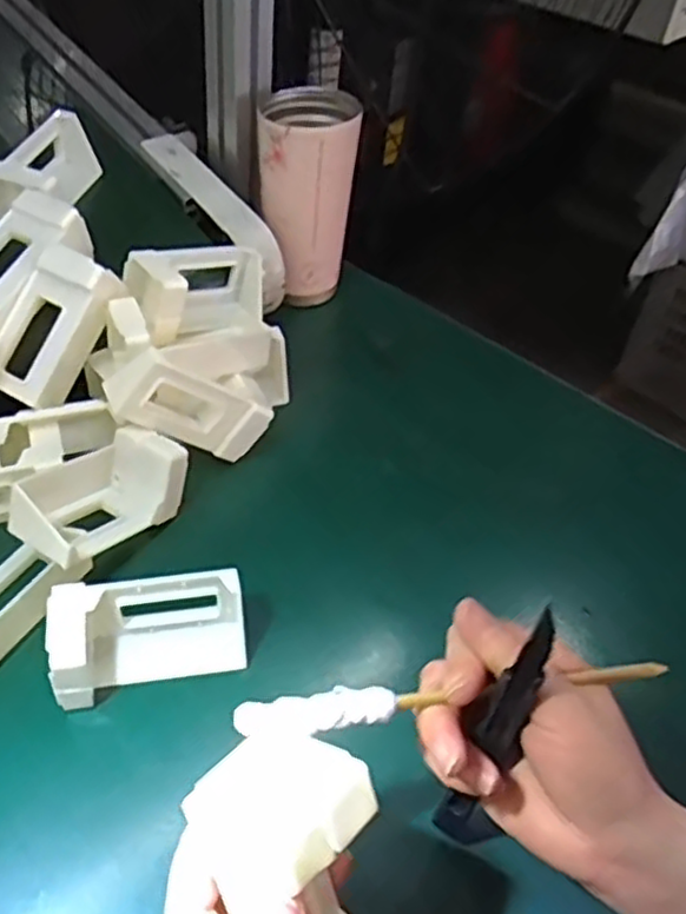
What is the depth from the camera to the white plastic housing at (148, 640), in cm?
46.0
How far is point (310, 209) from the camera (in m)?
0.643
